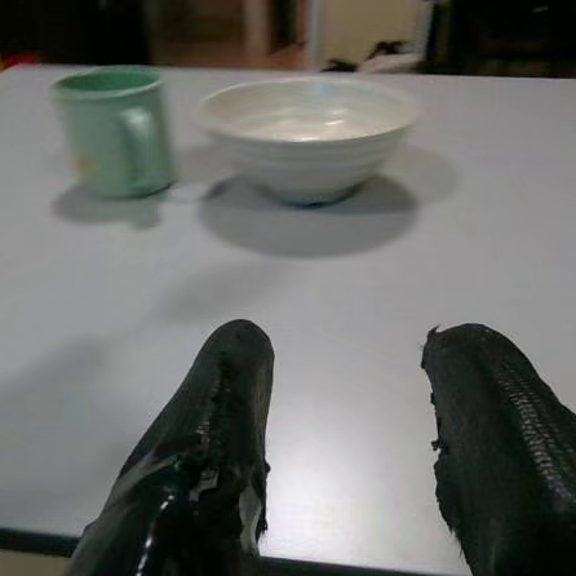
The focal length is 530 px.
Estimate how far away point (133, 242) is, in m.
0.355
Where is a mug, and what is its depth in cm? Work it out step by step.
Position in the image: (118, 129)
Endpoints: (68, 141), (166, 126)
Size in pixels = sqrt((166 - 68)^2 + (141 - 126)^2) = 99 px
True size: about 7.1 cm
Distance = focal length * true size / size in pixels = 530 * 7.1 / 99 = 38.0 cm
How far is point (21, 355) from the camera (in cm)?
26.7
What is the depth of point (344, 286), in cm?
31.0
